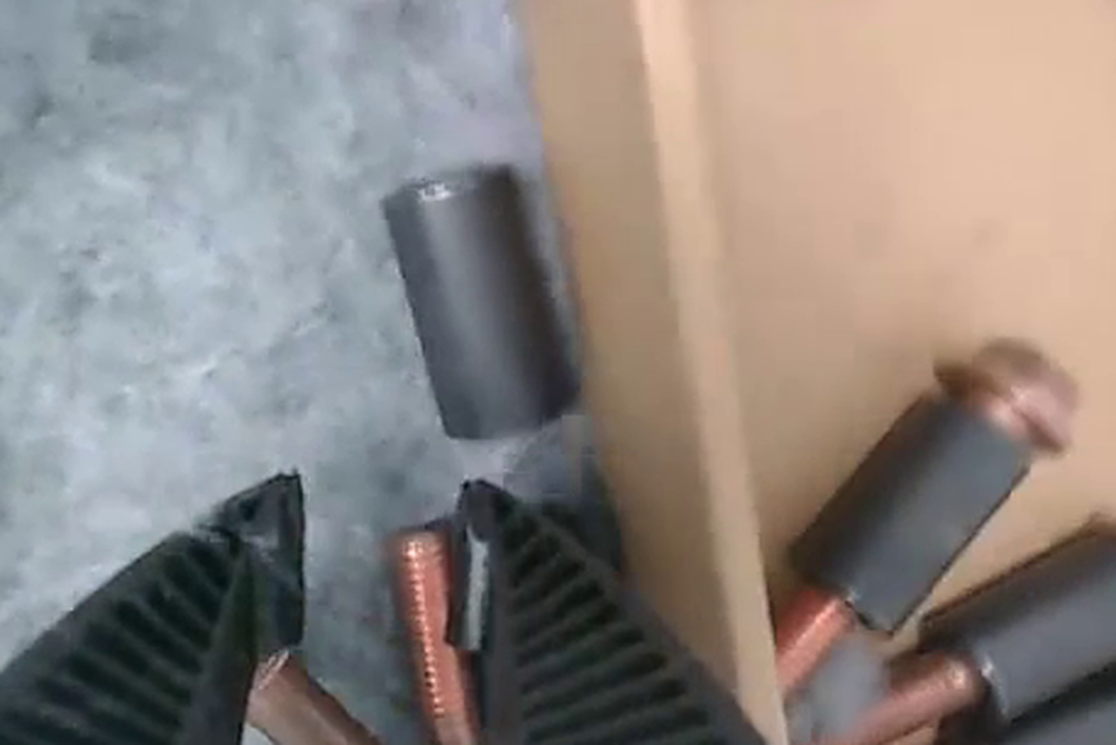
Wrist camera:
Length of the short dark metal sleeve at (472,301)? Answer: 1.5 in
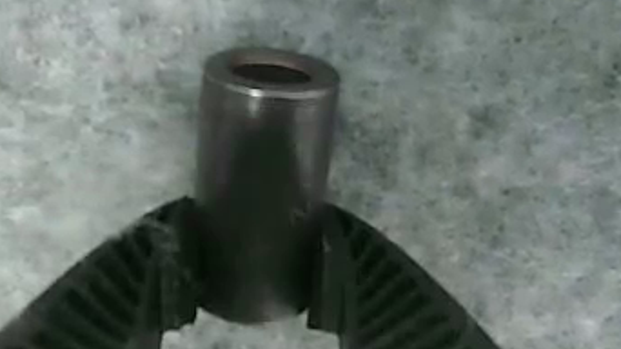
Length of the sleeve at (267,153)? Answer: 1.6 in
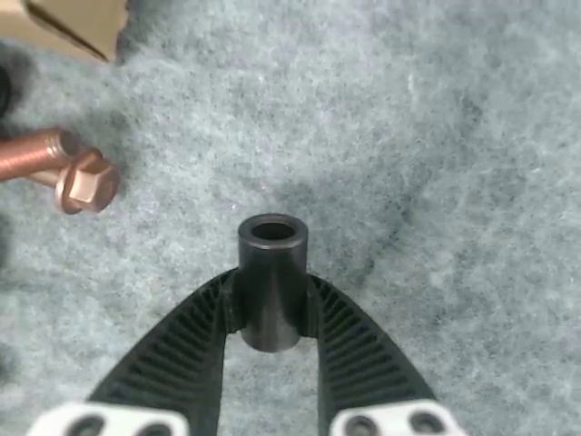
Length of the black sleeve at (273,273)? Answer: 1.6 in
